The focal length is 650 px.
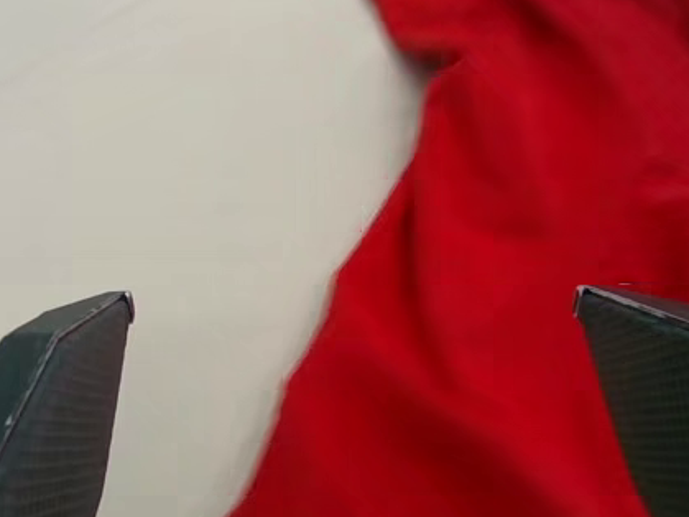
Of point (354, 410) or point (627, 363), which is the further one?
point (354, 410)

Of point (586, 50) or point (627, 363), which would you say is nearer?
point (627, 363)

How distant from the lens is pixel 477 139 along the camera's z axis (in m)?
0.234

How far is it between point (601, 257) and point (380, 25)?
0.518ft

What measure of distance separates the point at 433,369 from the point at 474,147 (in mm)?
97

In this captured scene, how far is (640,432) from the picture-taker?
0.284ft

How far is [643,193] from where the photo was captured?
221mm

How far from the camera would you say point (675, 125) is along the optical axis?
0.809ft

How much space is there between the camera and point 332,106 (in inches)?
9.87

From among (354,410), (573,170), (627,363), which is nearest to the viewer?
(627,363)

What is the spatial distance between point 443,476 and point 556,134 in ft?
0.478

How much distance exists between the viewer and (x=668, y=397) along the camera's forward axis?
80 mm

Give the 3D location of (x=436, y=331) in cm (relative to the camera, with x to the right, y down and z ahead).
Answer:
(2.4, 1.9, 17.3)

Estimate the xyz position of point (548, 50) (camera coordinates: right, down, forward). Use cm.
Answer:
(8.6, -8.9, 28.3)

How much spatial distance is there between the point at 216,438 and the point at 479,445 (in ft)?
0.190

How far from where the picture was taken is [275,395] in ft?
0.511

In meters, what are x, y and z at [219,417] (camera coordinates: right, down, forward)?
(-0.029, 0.037, 0.149)

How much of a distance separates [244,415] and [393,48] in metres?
0.191

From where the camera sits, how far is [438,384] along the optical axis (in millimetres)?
160

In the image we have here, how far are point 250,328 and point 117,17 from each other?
7.96 inches

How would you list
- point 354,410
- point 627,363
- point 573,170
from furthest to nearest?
point 573,170 → point 354,410 → point 627,363

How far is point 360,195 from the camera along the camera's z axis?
21.3 centimetres
